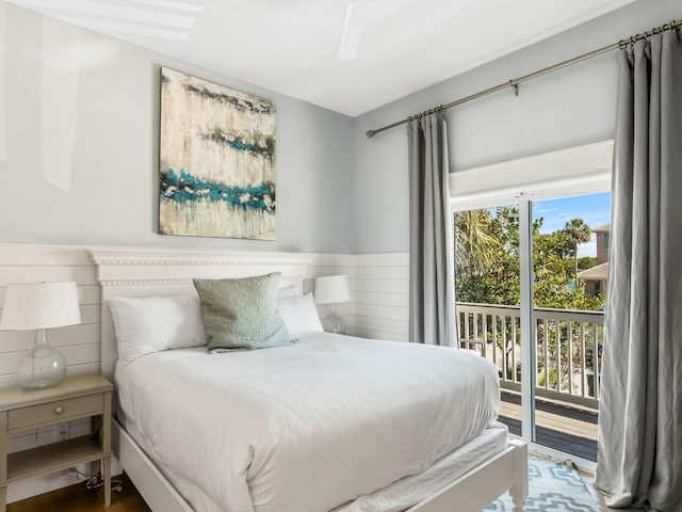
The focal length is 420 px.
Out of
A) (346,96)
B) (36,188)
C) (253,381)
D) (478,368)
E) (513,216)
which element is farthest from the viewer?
(346,96)

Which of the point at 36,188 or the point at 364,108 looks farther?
the point at 364,108

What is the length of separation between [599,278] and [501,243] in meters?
0.69

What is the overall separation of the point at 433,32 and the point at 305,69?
990 mm

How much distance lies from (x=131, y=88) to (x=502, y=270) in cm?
284

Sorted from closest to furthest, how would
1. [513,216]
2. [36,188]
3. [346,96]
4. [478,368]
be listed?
1. [478,368]
2. [36,188]
3. [513,216]
4. [346,96]

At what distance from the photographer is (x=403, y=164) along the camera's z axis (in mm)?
3650

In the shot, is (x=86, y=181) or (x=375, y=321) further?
(x=375, y=321)

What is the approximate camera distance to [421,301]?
11.1 ft

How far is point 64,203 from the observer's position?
2.52 meters

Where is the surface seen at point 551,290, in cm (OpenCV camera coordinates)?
(141, 23, 283)

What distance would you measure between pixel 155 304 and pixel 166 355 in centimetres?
40

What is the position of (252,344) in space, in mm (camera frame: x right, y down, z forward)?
(-500, 494, 2377)

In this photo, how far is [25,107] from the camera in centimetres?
240

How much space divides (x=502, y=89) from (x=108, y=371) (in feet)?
10.3

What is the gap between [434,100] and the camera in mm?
3416

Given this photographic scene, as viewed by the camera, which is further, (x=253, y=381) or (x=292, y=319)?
(x=292, y=319)

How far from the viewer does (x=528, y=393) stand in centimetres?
289

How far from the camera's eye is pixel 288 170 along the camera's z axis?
3.61 m

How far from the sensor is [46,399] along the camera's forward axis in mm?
2002

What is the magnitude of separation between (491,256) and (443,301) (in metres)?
0.49

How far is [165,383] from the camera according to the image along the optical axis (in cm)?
184

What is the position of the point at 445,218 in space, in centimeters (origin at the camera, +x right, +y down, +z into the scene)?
(80, -29, 322)
